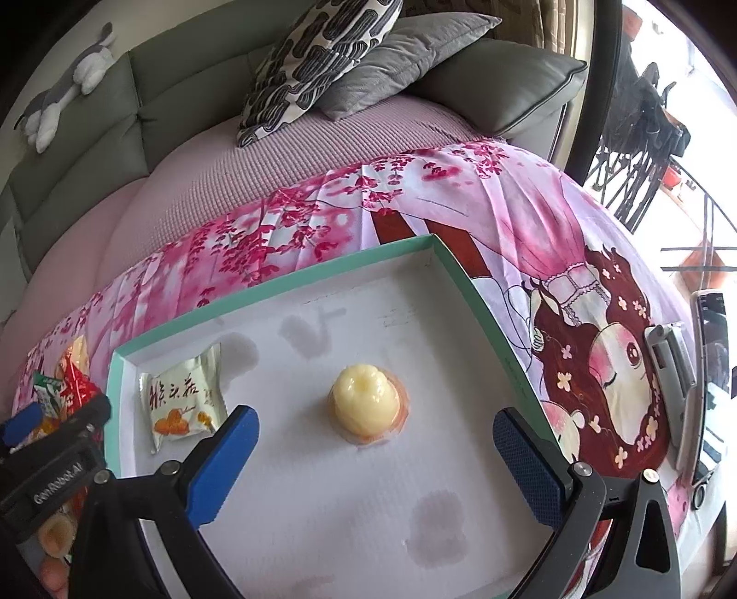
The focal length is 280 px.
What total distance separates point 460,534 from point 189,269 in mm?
322

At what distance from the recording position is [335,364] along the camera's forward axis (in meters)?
0.180

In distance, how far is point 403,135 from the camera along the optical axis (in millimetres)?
349

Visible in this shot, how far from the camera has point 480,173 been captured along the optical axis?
0.277m

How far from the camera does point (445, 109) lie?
0.391 metres

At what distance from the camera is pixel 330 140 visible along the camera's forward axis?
0.344 meters

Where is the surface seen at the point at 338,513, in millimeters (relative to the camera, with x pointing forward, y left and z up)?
(132, 19, -105)

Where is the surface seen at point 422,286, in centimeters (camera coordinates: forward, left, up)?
(20.4, -3.5, 2.8)

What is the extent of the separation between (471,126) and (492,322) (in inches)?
16.21

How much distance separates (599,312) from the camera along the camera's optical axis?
175mm

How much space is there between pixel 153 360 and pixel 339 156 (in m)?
0.324

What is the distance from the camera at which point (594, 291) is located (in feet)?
0.607

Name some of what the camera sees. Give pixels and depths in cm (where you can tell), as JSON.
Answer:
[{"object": "stand", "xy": [670, 372]}, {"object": "pale green biscuit packet", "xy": [182, 399], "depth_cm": 15.4}, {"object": "yellow jelly cup", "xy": [366, 403], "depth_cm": 13.1}]

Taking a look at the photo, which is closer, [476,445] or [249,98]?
[476,445]

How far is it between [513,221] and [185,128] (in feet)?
2.889

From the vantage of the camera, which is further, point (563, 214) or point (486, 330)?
point (563, 214)

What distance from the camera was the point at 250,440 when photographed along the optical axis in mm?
97

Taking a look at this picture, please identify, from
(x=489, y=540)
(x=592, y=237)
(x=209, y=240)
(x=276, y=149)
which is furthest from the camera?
(x=276, y=149)
